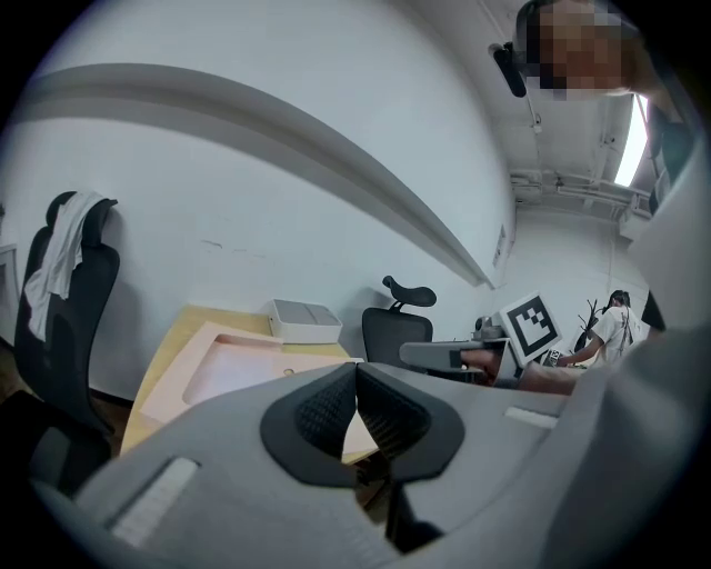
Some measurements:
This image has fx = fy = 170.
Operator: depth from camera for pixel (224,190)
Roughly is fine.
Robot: I'd say 47 centimeters.
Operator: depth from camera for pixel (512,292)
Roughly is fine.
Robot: I'd say 233 centimeters.
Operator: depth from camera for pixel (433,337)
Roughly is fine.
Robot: I'd say 171 centimeters.
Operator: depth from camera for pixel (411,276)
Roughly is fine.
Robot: I'd say 118 centimeters.
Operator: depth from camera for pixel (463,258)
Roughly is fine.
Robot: I'd say 155 centimeters.
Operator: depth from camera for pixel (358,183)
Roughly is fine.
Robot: I'd say 75 centimeters.
